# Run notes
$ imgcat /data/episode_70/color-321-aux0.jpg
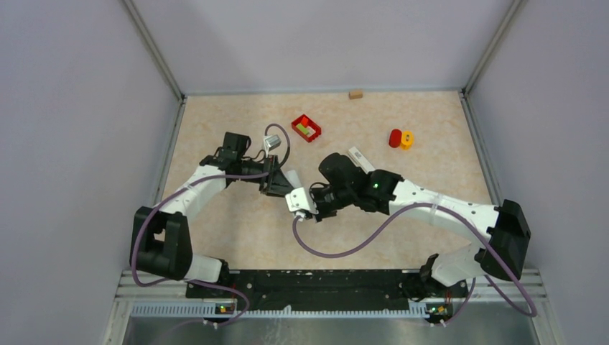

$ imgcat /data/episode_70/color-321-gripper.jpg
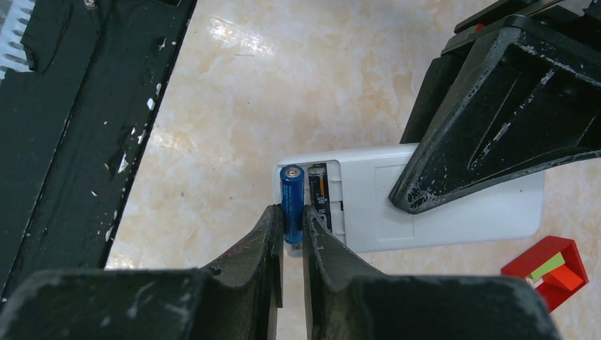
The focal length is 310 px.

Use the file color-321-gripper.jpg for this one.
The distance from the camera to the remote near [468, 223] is 14.8 cm.
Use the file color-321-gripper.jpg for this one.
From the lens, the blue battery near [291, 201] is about 13.3 cm away.
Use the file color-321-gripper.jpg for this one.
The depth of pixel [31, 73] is 25.8 cm.
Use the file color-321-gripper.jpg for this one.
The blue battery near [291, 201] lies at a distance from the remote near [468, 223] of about 8.8 cm.
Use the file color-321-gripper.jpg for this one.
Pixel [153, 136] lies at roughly 29.0 cm from the camera.
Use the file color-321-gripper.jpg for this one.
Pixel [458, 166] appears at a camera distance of 13.4 cm.
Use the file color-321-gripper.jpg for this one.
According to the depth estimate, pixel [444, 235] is 15.0 cm from the camera.
